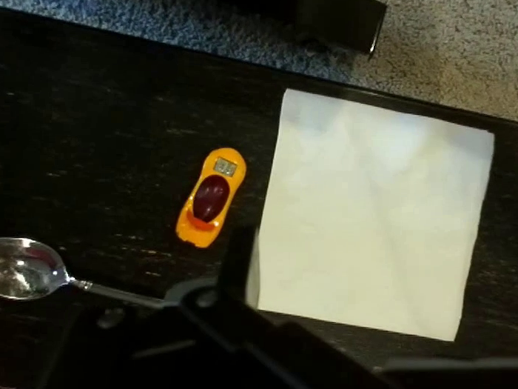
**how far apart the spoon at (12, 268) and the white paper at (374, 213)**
Measured in 3D, the distance from the spoon at (12, 268) to the white paper at (374, 213) is 0.260 m.

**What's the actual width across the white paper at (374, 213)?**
The width across the white paper at (374, 213) works out to 0.165 m.

